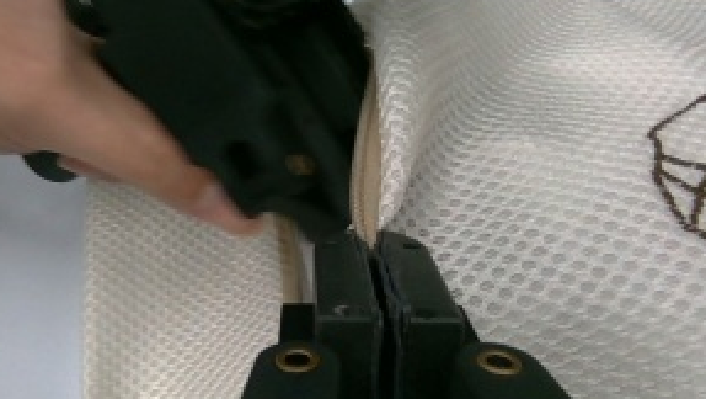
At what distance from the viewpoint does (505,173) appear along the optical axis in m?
0.179

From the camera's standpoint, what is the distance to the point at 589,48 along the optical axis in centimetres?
20.5

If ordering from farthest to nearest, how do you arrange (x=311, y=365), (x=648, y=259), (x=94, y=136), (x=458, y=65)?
(x=458, y=65)
(x=648, y=259)
(x=94, y=136)
(x=311, y=365)

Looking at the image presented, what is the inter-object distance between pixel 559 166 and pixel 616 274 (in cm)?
4.0

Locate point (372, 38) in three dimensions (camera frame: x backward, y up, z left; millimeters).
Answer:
(-157, 46, -5)

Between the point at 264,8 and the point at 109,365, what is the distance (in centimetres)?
11.9

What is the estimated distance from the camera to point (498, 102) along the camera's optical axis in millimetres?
192

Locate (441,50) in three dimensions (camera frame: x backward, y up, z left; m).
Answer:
(-0.179, 0.048, -0.028)

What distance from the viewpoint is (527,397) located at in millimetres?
63

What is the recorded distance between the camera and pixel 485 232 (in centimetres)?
16.9

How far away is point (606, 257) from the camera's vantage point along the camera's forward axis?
0.528 feet

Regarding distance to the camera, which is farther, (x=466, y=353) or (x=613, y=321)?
(x=613, y=321)

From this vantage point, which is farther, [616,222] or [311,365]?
[616,222]

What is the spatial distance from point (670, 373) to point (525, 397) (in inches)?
4.00

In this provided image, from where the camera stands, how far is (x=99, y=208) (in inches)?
6.97

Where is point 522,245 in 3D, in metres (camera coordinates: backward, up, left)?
(-0.166, -0.014, -0.051)

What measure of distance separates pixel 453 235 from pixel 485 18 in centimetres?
8.2

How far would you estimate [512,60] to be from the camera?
20.1 cm

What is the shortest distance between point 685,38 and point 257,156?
17.2 cm

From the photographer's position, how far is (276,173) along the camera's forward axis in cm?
12.7

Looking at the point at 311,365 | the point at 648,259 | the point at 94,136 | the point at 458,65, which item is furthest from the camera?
the point at 458,65

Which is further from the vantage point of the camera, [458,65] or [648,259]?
[458,65]
